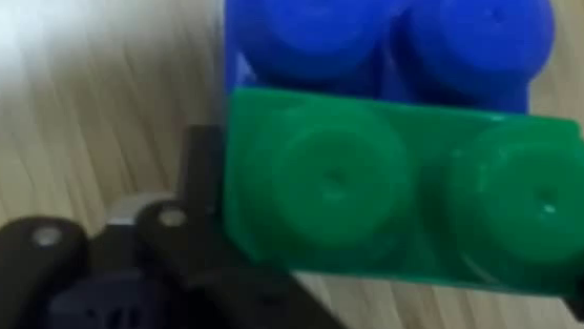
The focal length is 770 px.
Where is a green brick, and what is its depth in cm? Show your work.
Position in the image: (380, 190)
Endpoints: (410, 279), (428, 107)
Span in the image = √((428 − 410)² + (279 − 107)²) = 173 px
Real span ≈ 2.9 cm
Depth = focal length × real span / span in the image = 770 × 2.9 / 173 = 12.9 cm
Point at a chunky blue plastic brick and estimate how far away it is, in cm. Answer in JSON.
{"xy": [432, 35], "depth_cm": 14.1}
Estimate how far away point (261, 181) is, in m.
0.122
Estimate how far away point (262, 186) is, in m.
0.122
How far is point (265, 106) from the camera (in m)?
0.132
